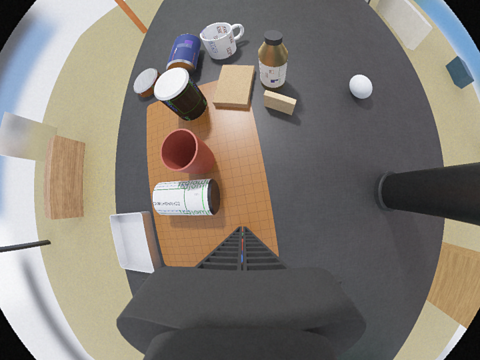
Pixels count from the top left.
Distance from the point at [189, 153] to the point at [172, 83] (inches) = 6
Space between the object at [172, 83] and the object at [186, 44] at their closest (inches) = 2
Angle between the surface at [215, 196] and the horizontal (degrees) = 90
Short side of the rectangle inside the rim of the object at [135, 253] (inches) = 5
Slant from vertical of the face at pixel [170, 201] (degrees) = 83
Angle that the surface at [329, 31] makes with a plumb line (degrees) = 90
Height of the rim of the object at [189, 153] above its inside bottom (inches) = 4
